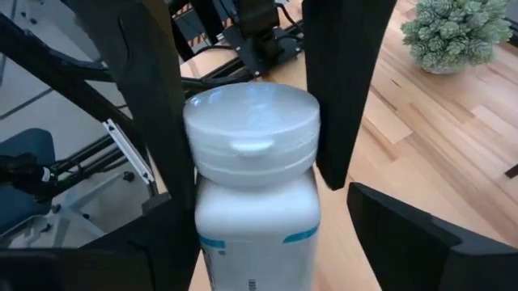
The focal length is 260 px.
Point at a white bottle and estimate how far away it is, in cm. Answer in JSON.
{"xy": [252, 120], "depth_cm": 6.8}
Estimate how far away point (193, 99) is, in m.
0.080
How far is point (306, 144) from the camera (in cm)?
6.8
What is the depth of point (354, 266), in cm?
38.5
